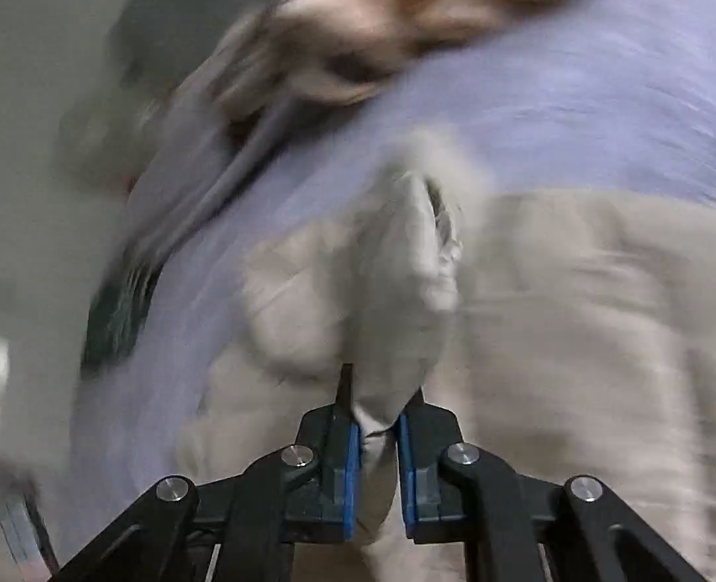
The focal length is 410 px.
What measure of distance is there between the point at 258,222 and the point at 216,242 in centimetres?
11.7

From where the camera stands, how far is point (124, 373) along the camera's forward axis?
708mm

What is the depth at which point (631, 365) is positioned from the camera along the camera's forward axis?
0.476 feet

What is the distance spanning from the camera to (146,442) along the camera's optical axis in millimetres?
525

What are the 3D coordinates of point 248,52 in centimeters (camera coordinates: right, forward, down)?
(-14.2, 43.4, -29.8)

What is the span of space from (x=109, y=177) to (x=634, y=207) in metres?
2.312

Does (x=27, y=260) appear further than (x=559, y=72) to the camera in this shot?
Yes

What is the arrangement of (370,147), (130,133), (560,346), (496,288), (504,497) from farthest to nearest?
(130,133) → (370,147) → (496,288) → (560,346) → (504,497)

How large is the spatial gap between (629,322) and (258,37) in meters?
0.480

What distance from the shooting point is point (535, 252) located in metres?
0.190

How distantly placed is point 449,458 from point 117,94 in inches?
90.30

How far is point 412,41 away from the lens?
0.356 meters

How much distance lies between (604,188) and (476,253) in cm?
9.3

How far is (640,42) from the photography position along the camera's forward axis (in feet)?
0.666

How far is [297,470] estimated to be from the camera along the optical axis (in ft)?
0.256

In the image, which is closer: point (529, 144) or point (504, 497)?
point (504, 497)

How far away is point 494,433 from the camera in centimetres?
17.9

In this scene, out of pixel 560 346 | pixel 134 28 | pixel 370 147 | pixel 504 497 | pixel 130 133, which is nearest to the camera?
pixel 504 497

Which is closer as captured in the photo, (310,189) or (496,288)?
(496,288)

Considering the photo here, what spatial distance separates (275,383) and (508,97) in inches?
11.92

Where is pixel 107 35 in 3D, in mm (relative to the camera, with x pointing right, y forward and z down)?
(-1198, 1345, -1171)

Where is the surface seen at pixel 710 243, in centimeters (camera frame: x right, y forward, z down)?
(16.3, 13.4, -2.0)

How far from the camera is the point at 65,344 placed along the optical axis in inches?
59.64
